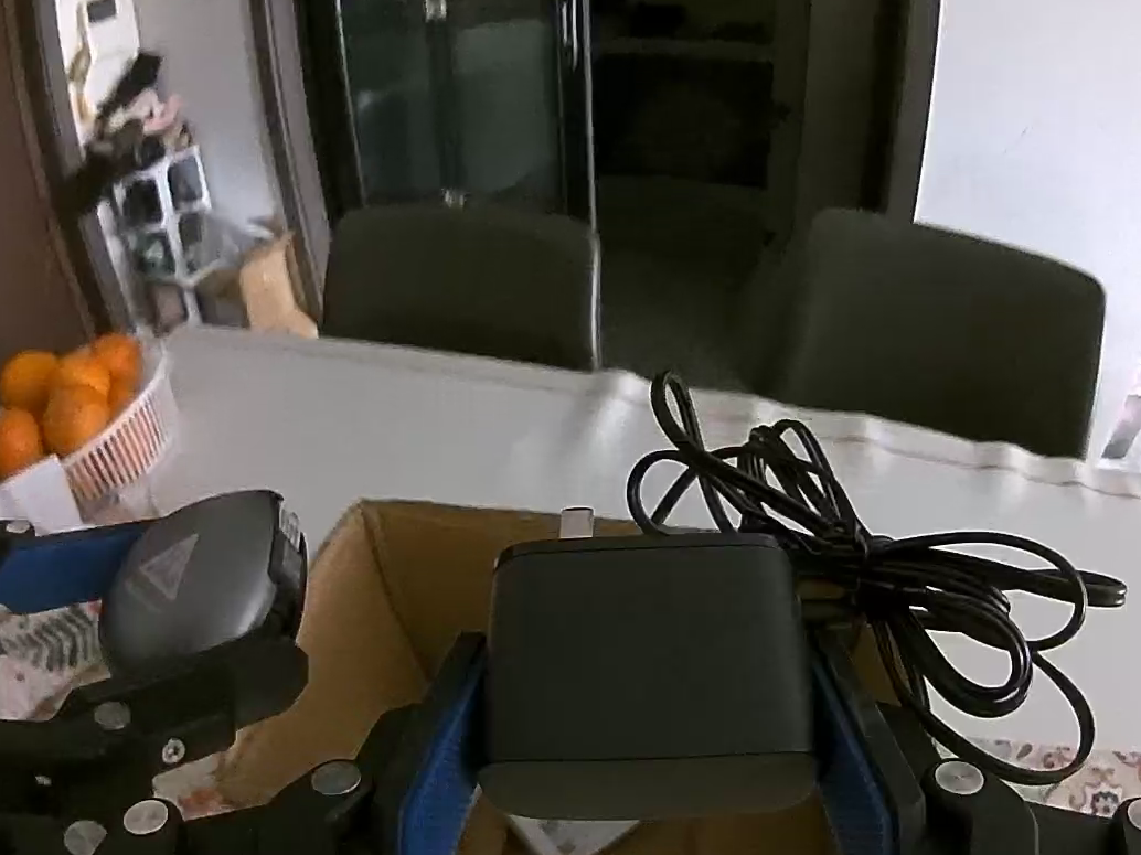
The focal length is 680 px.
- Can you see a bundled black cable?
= Yes, a bundled black cable is on the right side of the view.
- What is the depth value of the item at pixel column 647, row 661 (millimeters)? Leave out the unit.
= 103
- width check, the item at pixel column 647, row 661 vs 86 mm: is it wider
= no
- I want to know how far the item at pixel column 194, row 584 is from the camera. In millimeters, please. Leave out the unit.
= 121
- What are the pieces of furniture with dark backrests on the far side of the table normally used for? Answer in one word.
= Sitting
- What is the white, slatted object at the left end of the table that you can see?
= A plastic basket
